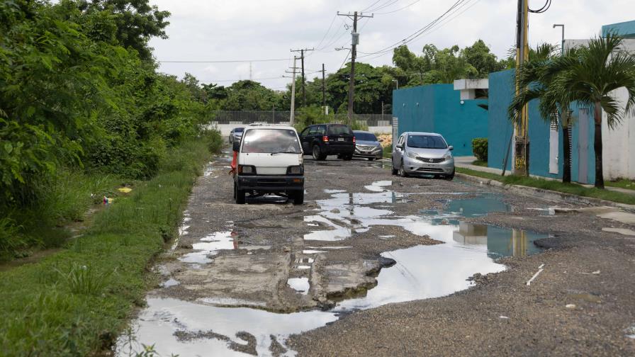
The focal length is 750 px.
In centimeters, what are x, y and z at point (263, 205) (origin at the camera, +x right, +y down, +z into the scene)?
(-117, 59, 1623)

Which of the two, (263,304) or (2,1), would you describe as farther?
(2,1)

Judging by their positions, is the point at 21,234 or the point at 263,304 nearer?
the point at 263,304

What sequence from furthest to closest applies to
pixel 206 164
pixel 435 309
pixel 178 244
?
1. pixel 206 164
2. pixel 178 244
3. pixel 435 309

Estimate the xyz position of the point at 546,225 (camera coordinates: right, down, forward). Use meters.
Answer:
(4.05, 0.83, 13.27)

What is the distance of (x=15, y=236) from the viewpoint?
952 centimetres

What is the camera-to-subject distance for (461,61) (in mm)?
49062

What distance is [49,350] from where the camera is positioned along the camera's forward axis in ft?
17.3

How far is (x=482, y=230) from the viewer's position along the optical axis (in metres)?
12.9

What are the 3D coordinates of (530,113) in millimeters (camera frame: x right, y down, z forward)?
(7738, -2356, 27219)

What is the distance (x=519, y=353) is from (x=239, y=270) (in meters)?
4.23

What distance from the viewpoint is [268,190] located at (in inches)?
647

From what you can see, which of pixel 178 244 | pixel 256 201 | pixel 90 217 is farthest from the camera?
pixel 256 201

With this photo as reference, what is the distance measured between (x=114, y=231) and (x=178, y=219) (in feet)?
8.77

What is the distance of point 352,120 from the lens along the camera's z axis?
54.4 m

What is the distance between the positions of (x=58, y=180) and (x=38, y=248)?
4480mm

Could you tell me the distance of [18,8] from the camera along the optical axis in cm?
1000

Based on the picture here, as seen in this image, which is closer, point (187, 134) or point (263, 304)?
point (263, 304)

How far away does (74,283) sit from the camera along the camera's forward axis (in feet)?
23.3

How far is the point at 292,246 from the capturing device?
36.2 ft

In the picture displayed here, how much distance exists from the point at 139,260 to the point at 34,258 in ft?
4.51

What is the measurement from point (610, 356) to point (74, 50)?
7661 mm

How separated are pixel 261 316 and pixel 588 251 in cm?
533
